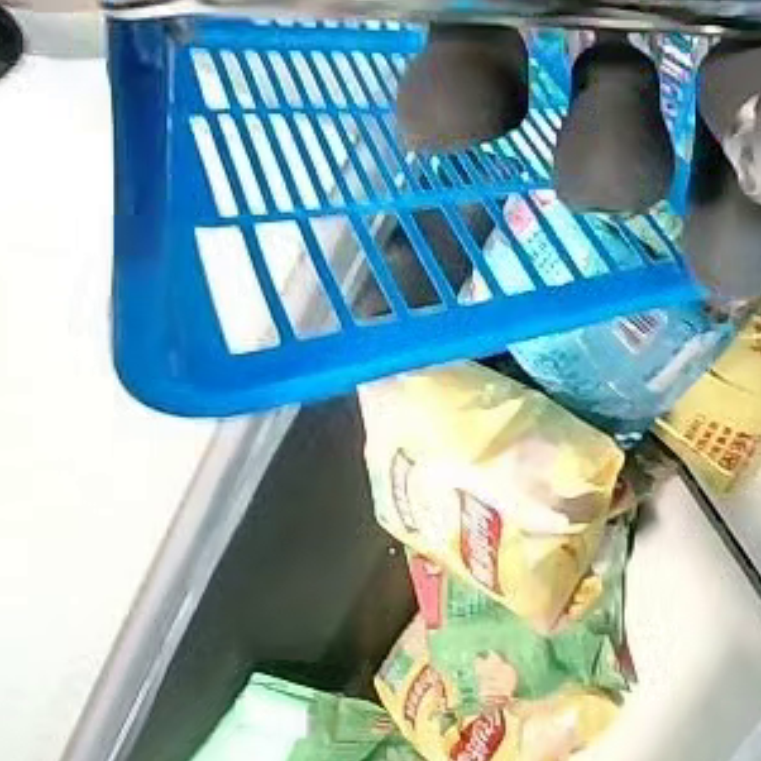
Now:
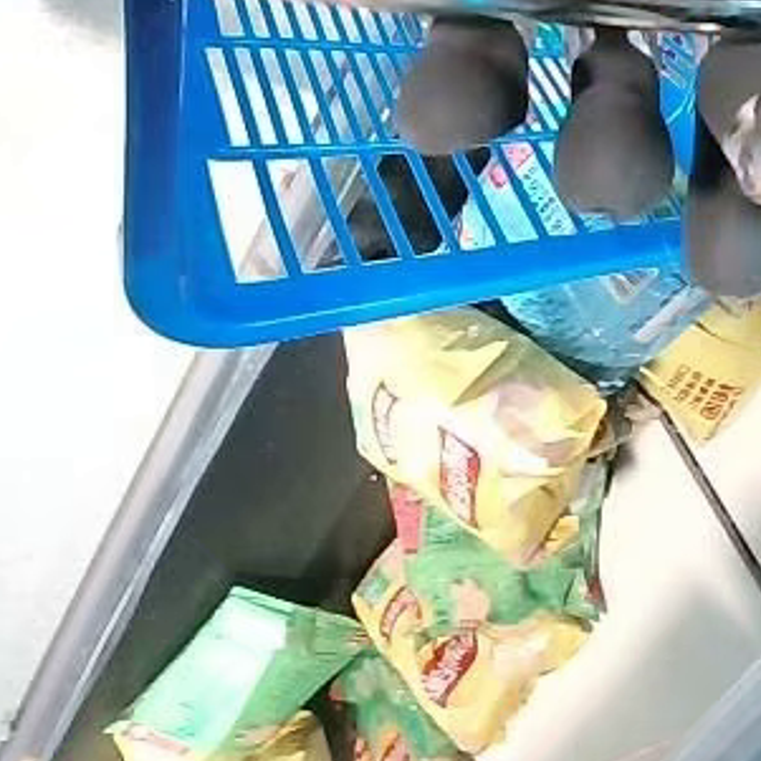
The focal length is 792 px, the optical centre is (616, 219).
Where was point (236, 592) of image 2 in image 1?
[256, 679]
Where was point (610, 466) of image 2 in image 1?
[631, 526]
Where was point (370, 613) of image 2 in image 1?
[393, 696]
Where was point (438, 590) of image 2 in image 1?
[462, 666]
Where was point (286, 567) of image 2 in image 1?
[307, 650]
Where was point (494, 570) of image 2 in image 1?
[518, 639]
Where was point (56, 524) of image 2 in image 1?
[76, 616]
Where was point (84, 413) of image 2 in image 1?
[105, 498]
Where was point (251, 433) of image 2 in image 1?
[270, 509]
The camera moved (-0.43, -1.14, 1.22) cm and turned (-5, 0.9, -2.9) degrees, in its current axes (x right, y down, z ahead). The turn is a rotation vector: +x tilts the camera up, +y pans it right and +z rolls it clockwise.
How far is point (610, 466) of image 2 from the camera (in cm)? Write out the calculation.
In image 1: (631, 526)
Lens distortion: small
Without the rotation = (631, 526) rotated by (5, -0.9, 2.9) degrees = (605, 449)
Shift in y = 449 − 466 = -17 px
Pixels from centre = 449 − 219 = 230 px
Depth = (focal length × move down − pixels from centre × move ahead) / shift = (792 × (-1.14) − 230 × 1.22) / (-17) = (-902.88 − 280.6) / (-17) = -1183.48 / (-17) = 69.6 cm
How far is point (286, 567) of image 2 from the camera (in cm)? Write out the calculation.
In image 1: (307, 650)
Lens distortion: small
Without the rotation = (307, 650) rotated by (5, -0.9, 2.9) degrees = (287, 551)
Shift in y = 551 − 567 = -16 px
Pixels from centre = 551 − 219 = 332 px
Depth = (focal length × move down − pixels from centre × move ahead) / shift = (792 × (-1.14) − 332 × 1.22) / (-16) = (-902.88 − 405.04) / (-16) = -1307.92 / (-16) = 81.7 cm
